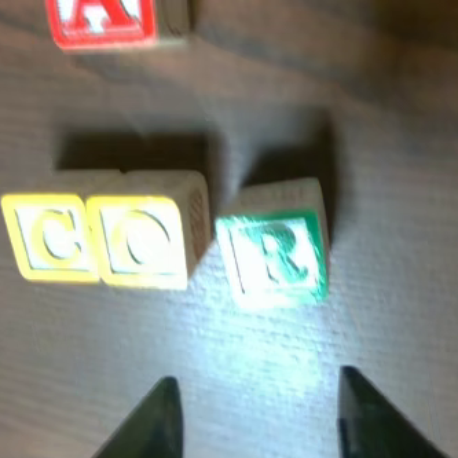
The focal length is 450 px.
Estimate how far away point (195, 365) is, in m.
0.19
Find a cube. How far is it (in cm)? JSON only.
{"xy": [149, 217], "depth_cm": 13.4}
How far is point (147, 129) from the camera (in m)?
0.15
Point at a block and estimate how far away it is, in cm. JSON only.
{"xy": [271, 227], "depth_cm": 12.4}
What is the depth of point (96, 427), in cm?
22.0
